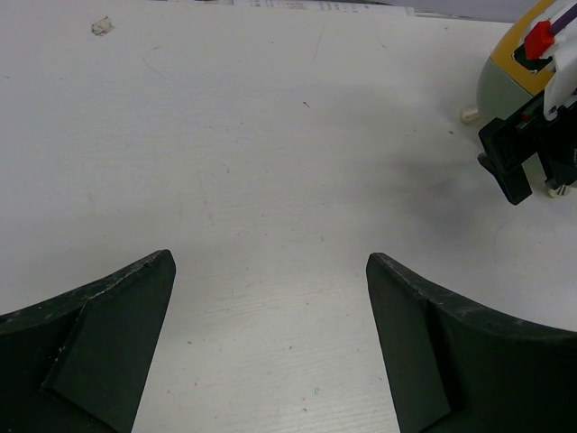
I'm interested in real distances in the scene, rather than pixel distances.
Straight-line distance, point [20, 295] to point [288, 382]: 25.2 cm.
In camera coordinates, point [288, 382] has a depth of 32.7 cm.
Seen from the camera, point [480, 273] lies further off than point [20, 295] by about 10.2 cm.
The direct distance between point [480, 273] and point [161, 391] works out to 36.2 cm.
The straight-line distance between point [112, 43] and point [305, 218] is 31.4 cm.
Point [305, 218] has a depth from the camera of 39.1 cm.
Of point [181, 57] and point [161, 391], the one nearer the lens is point [161, 391].
